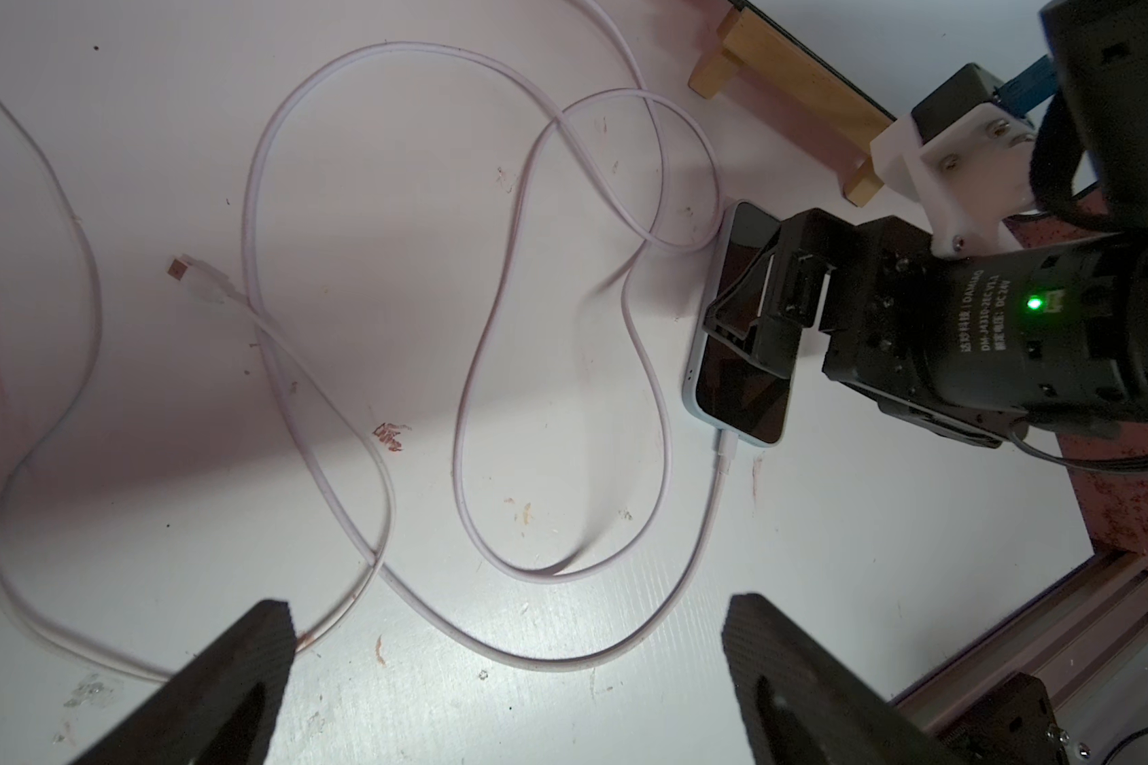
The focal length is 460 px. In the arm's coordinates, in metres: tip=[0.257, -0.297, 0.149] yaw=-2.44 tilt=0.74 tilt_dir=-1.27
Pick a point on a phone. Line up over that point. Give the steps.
Phone: pixel (734, 394)
Spot straight below the gripper: (415, 525)
Offset right in the picture ≈ 0.195 m
Offset up in the picture ≈ 0.067 m
Picture right, in the arm's axes = (cos(yaw), sin(yaw)) = (cos(-2.44), sin(-2.44)) = (-0.764, -0.645)
Picture up, in the arm's axes = (-sin(yaw), cos(yaw)) = (0.645, -0.764)
Move = offset right × picture right + offset up × picture up = 0.195 × (-0.764, -0.645) + 0.067 × (0.645, -0.764) = (-0.106, -0.177) m
Goal = tip + move = (0.257, -0.297) + (-0.106, -0.177) = (0.151, -0.474) m
Length of the move = √((-0.106)² + (-0.177)²) = 0.206 m
Lined up before moving (within 0.02 m)? 0.206 ≥ 0.02, so no
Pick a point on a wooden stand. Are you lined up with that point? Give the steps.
Wooden stand: pixel (752, 46)
Spot straight below the gripper: (415, 525)
Offset right in the picture ≈ 0.191 m
Offset up in the picture ≈ 0.267 m
Picture right, in the arm's axes = (cos(yaw), sin(yaw)) = (cos(-2.44), sin(-2.44)) = (-0.764, -0.645)
Picture up, in the arm's axes = (-sin(yaw), cos(yaw)) = (0.645, -0.764)
Move = offset right × picture right + offset up × picture up = 0.191 × (-0.764, -0.645) + 0.267 × (0.645, -0.764) = (0.026, -0.327) m
Goal = tip + move = (0.257, -0.297) + (0.026, -0.327) = (0.283, -0.624) m
Length of the move = √(0.026² + (-0.327)²) = 0.328 m
Lined up (within 0.02 m)? 0.328 ≥ 0.02, so no
